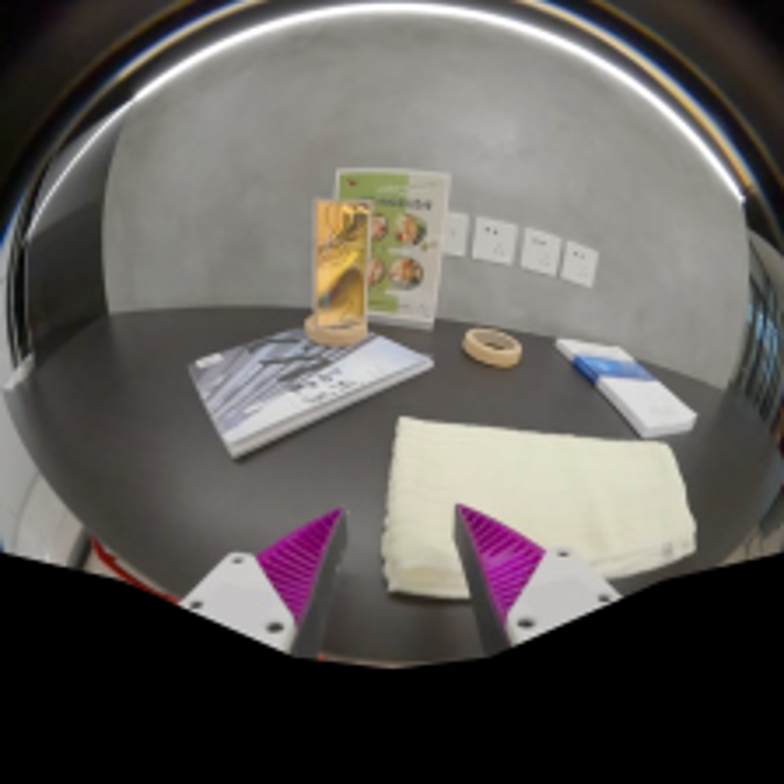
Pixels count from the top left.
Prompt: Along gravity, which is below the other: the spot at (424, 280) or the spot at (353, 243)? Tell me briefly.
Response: The spot at (424, 280) is lower.

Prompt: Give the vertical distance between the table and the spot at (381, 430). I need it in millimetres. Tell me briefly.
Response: It's 0 millimetres up.

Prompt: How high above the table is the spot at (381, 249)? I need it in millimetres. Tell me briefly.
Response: It's 146 millimetres up.

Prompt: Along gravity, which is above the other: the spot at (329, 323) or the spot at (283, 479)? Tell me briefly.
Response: The spot at (329, 323) is higher.

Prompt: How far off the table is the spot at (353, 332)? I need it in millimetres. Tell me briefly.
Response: It's 30 millimetres up.

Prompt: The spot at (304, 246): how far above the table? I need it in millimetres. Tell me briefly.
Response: Its height is 142 millimetres.

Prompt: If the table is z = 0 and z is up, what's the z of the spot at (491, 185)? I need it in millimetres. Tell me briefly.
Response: Its height is 309 millimetres.

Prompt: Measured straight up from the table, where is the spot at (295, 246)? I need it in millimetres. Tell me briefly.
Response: Its height is 142 millimetres.

